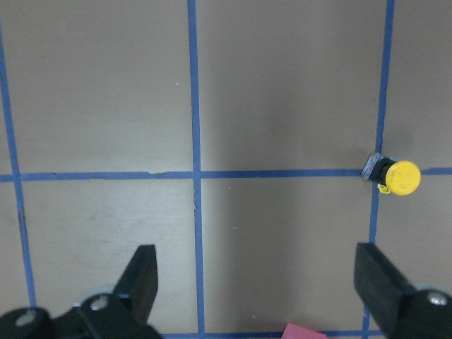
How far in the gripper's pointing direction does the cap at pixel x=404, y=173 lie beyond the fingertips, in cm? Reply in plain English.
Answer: The cap at pixel x=404, y=173: 20.8 centimeters.
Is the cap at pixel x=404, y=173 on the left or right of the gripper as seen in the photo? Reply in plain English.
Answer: Right, no doubt.
